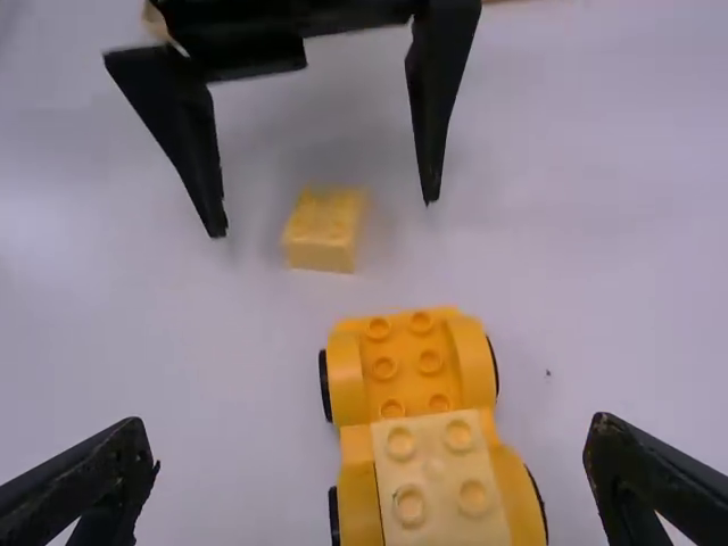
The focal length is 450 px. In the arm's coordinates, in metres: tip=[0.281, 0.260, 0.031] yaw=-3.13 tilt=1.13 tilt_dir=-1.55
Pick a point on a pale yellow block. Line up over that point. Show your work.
Pale yellow block: pixel (443, 495)
Going straight down, the gripper lands at: (371, 478)
Error right in the image ≈ 0.018 m
Error up in the image ≈ -0.004 m
Image right, in the arm's axes = (cos(yaw), sin(yaw)) = (cos(-3.13), sin(-3.13)) = (-1.000, -0.012)
Image up, in the arm's axes = (-sin(yaw), cos(yaw)) = (0.012, -1.000)
Move = error right × image right + error up × image up = 0.018 × (-1.000, -0.012) + (-0.004) × (0.012, -1.000) = (-0.018, 0.004) m
New position = tip + move = (0.281, 0.260) + (-0.018, 0.004) = (0.263, 0.264) m
Distance to move = √((-0.018)² + 0.004²) = 0.018 m
Lined up before the move (within 0.02 m)? 0.018 < 0.02, so yes
